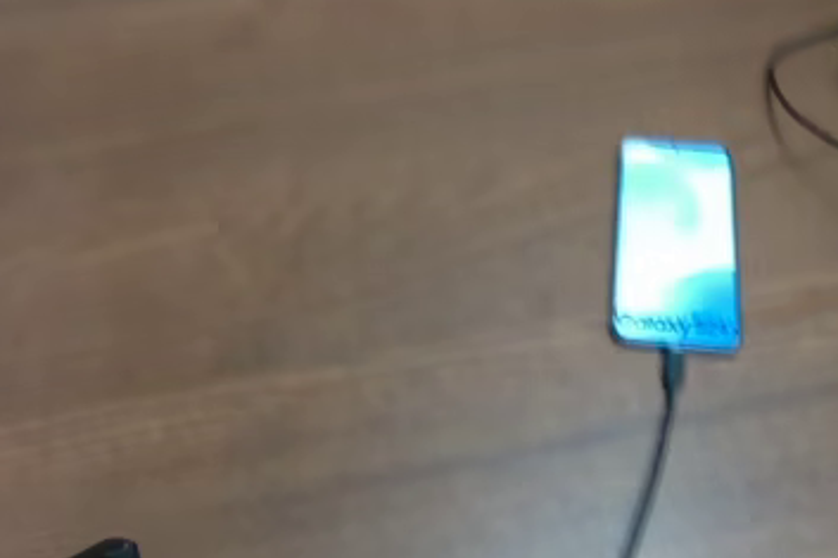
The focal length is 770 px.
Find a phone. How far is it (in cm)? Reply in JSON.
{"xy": [677, 222], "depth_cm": 49.0}
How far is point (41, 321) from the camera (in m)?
0.453
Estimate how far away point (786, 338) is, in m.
0.455
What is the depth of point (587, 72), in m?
0.578
